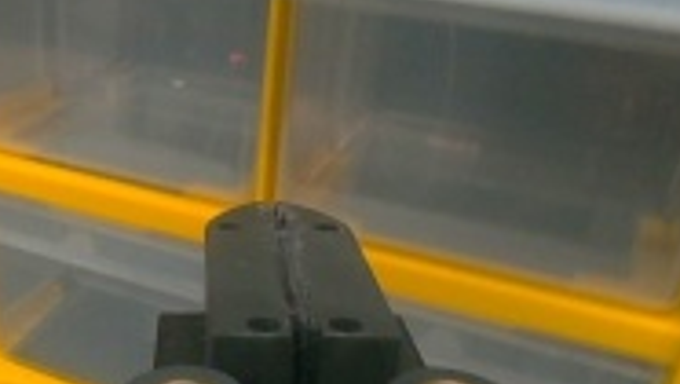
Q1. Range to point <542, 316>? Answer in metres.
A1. About 0.227 m.

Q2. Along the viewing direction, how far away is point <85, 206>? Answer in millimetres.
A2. About 260 mm.

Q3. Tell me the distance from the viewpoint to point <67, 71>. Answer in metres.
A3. About 0.251 m.

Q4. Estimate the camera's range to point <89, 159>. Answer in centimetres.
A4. About 26.1 cm.

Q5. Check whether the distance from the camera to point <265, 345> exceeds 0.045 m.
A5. Yes.

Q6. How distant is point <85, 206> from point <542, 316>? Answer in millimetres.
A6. About 147 mm.

